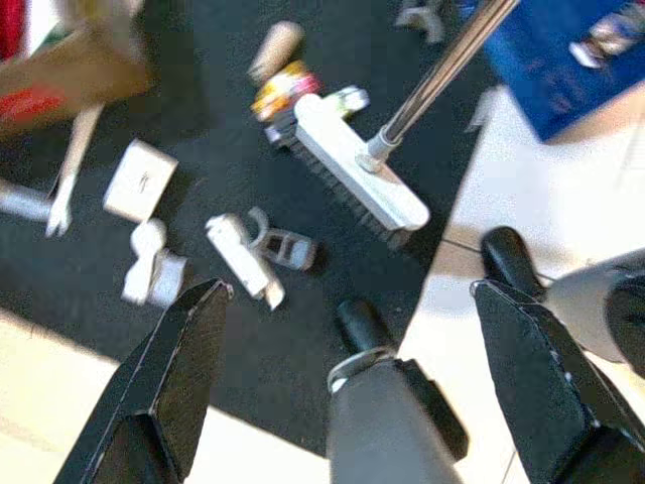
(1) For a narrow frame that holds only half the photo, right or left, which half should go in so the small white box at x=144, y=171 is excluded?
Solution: right
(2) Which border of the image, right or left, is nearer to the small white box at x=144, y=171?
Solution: left
